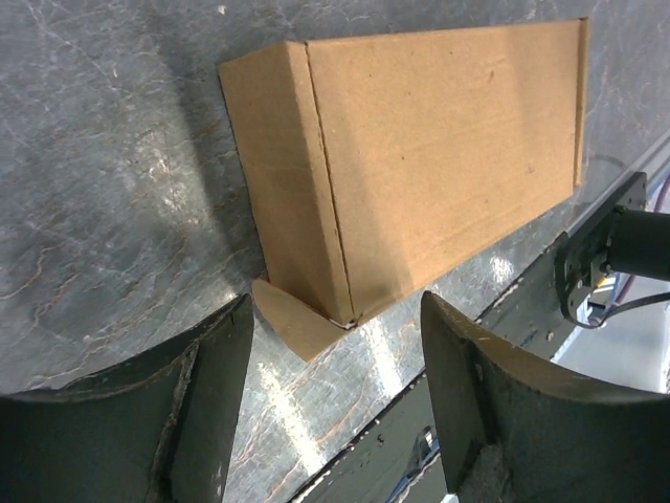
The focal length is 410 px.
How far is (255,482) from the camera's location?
19.5 cm

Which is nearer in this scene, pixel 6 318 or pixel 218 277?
pixel 6 318

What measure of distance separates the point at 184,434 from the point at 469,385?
0.204 ft

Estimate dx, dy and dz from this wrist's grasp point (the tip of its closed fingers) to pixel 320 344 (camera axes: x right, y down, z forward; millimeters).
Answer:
(-5, 15, 4)

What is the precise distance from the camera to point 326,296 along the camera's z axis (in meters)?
0.141

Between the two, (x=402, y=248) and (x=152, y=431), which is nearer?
(x=152, y=431)

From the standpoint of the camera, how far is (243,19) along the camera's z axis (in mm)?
150

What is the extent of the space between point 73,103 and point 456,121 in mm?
131

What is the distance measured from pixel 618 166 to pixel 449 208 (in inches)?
14.13

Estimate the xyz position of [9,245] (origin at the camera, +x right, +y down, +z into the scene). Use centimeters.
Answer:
(-9.8, -0.2, 12.0)

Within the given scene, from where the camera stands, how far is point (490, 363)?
0.279ft

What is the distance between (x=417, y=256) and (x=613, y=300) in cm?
41.5

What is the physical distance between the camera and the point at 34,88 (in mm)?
116

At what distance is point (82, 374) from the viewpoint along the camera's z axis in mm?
138

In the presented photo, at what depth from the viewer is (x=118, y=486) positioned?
0.064 metres

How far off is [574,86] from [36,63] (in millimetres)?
232

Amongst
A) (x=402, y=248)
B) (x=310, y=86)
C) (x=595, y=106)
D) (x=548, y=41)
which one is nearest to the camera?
(x=310, y=86)

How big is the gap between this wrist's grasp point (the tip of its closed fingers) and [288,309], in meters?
0.022

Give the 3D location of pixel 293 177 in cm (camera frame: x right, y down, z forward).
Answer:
(-1.5, -2.4, 12.9)

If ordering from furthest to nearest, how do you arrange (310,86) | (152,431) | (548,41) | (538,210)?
(538,210) → (548,41) → (310,86) → (152,431)

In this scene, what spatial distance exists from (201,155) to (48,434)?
118mm

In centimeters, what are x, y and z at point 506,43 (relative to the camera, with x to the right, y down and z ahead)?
(6.9, -8.7, 17.0)

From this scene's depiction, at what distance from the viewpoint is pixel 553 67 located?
0.645ft

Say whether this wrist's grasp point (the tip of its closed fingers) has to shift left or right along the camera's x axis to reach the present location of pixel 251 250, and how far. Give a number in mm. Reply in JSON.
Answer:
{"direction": "left", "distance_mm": 35}

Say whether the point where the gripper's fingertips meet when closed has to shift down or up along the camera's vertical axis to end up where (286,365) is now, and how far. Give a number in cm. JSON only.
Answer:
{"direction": "down", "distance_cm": 3.4}

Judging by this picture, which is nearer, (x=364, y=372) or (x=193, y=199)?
(x=193, y=199)

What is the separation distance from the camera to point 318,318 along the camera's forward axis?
5.80 inches
